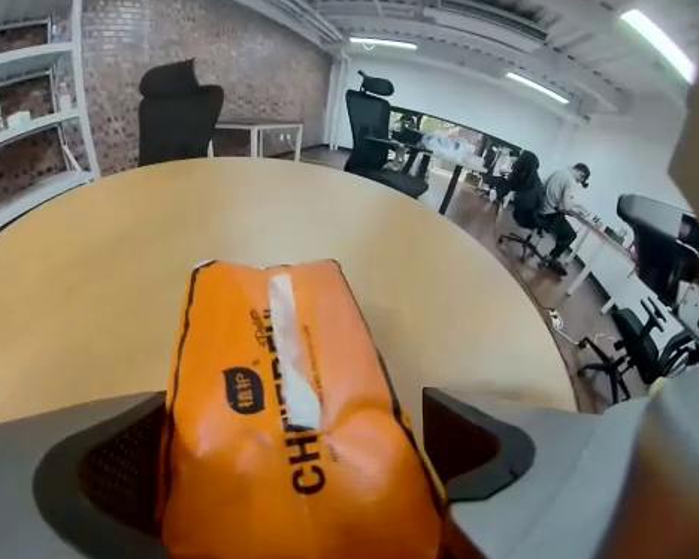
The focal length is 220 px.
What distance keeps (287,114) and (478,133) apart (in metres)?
3.361

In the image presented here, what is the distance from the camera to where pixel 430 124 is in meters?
3.762

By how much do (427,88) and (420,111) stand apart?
43.0 cm

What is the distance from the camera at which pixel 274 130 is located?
2829mm

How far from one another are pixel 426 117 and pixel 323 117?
6.570ft

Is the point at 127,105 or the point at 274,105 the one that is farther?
the point at 274,105

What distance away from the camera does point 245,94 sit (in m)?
2.035

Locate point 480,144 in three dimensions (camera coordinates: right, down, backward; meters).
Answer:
(2.483, -2.421, -3.686)

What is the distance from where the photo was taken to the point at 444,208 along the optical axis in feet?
6.909

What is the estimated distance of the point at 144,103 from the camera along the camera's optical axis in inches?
20.39

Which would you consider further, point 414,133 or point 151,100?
point 414,133

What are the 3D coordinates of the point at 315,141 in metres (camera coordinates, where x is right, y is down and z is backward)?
(-0.583, -2.827, -4.170)

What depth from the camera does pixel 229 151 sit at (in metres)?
2.175

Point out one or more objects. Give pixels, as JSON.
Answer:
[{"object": "brick wall", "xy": [262, 66]}]

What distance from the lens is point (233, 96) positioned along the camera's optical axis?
1.882 metres

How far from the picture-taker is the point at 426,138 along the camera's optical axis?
5.083ft

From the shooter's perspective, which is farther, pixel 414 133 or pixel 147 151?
pixel 414 133

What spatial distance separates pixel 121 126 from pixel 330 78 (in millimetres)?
4123
